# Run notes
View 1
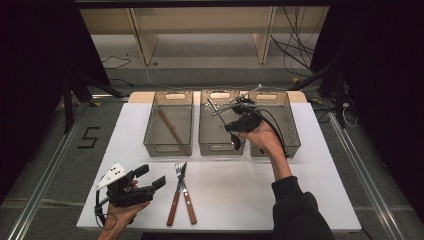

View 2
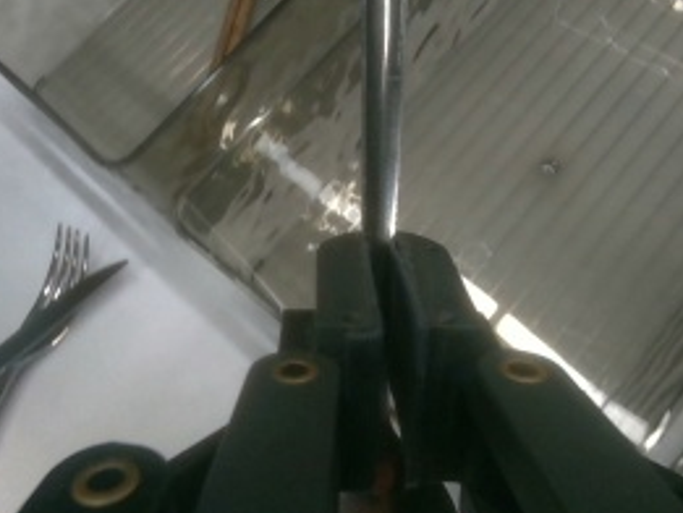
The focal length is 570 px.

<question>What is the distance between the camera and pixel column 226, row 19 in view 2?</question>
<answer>~313 millimetres.</answer>
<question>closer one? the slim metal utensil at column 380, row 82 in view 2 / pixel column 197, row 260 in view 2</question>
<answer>The slim metal utensil at column 380, row 82 in view 2.</answer>
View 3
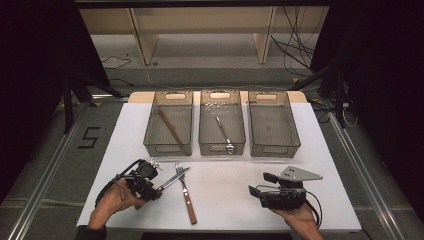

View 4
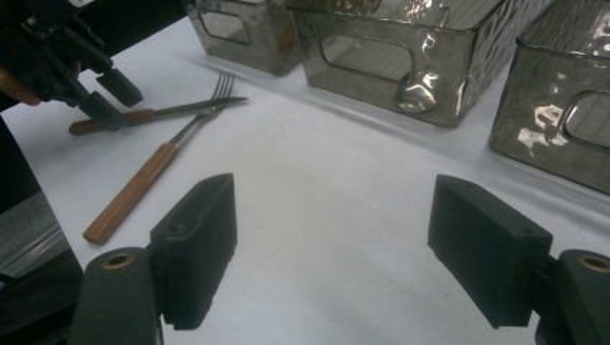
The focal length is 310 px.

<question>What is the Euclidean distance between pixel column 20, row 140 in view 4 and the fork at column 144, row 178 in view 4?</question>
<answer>~224 millimetres.</answer>
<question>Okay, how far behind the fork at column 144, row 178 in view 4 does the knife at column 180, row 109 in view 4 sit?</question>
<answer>~71 millimetres.</answer>
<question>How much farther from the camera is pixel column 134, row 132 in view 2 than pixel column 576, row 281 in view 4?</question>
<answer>242 millimetres.</answer>
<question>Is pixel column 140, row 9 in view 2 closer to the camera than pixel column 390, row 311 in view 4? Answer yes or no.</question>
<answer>No.</answer>
